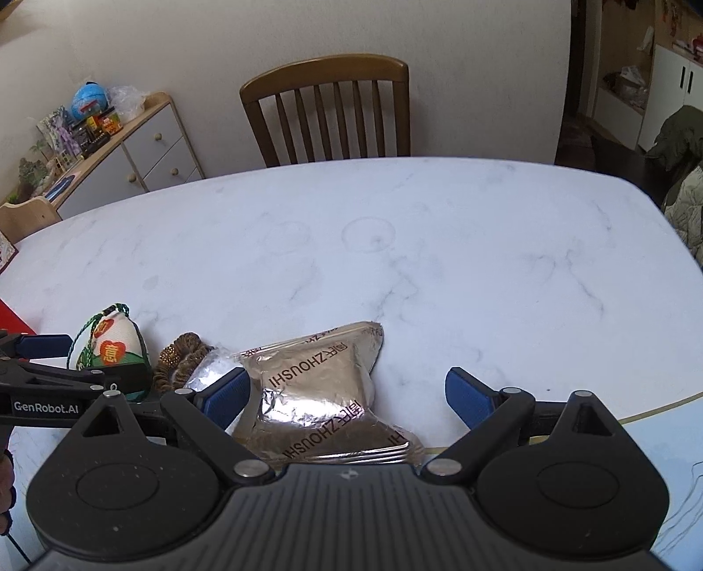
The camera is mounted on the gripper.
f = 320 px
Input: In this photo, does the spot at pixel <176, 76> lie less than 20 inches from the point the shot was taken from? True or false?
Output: False.
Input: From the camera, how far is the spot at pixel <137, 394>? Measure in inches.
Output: Somewhere near 7.1 inches.
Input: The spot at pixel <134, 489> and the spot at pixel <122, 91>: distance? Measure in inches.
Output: Around 45.5 inches, point to point.
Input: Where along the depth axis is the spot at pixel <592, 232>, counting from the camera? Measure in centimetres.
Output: The spot at pixel <592, 232> sits about 23.3 centimetres away.
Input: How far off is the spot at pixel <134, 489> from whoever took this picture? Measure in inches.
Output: I'd say 1.7 inches.
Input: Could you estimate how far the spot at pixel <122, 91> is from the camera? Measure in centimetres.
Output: Somewhere near 70.5 centimetres.
